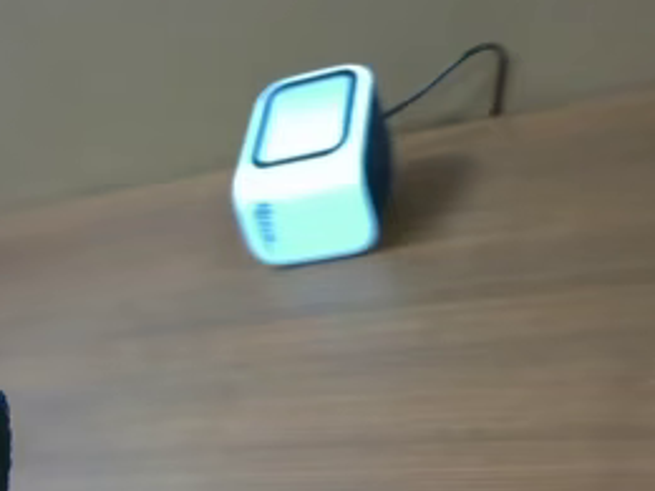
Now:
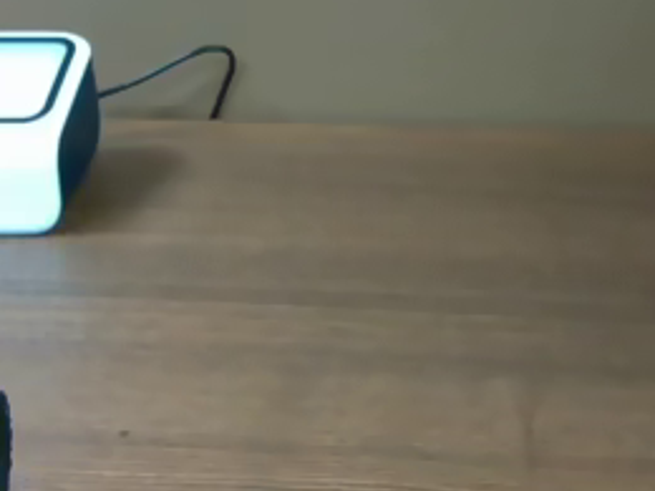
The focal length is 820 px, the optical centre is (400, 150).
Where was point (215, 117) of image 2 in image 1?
[496, 112]
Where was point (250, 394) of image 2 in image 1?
[588, 381]
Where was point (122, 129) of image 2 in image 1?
[414, 142]
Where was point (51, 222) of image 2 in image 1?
[369, 241]
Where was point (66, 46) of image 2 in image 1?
[350, 77]
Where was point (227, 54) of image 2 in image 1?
[496, 49]
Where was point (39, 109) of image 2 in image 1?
[337, 140]
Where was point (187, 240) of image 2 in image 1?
[494, 238]
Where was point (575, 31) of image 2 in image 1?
out of view
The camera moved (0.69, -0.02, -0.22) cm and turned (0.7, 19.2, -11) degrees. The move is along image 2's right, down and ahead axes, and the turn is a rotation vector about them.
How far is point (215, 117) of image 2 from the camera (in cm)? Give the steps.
In image 1: (496, 112)
Lens distortion: small
Without the rotation = (496, 112) rotated by (-0.7, -19.2, 11) degrees = (224, 114)
Parallax in x = 224 - 215 = 9 px, too small to triangulate
Estimated depth ≈ 64.3 cm
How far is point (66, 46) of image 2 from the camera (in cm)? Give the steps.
In image 1: (350, 77)
Lens distortion: small
Without the rotation = (350, 77) rotated by (-0.7, -19.2, 11) degrees = (75, 45)
Parallax in x = 75 - 66 = 9 px, too small to triangulate
Estimated depth ≈ 52.7 cm
